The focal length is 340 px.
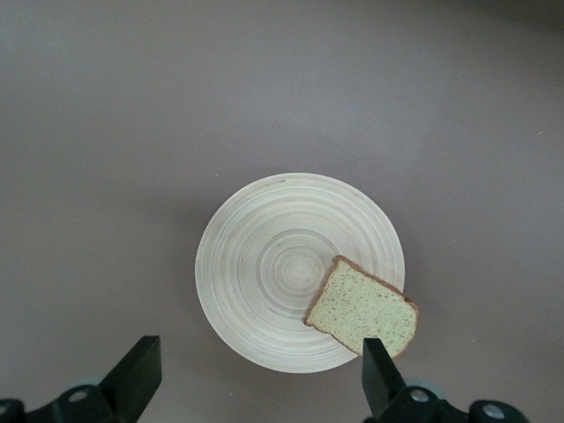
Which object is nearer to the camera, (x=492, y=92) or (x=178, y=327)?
(x=492, y=92)

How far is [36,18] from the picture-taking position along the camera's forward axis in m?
0.482

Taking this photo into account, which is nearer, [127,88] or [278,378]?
[127,88]

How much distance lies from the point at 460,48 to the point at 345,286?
0.371m

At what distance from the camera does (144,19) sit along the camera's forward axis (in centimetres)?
47.7

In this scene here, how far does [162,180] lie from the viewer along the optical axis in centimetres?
51.1

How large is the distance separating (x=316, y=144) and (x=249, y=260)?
0.198 meters

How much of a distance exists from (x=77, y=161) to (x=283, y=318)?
0.391m

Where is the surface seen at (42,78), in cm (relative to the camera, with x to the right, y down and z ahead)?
(-35.3, -19.9, 49.4)

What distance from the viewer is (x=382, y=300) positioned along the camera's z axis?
47.6 centimetres

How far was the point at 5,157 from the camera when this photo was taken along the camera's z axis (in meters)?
0.512

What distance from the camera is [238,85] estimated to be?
1.598 feet

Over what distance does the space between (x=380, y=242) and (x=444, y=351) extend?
21.9cm

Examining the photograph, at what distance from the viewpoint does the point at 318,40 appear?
475 mm

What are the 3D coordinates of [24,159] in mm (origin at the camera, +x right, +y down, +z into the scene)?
(-394, -84, 512)

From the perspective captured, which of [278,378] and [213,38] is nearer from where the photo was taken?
[213,38]

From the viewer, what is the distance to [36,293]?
0.543 m

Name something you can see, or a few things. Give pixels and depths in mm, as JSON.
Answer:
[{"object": "bread", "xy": [363, 308], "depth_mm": 483}, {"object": "plate", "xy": [265, 265], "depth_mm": 515}]
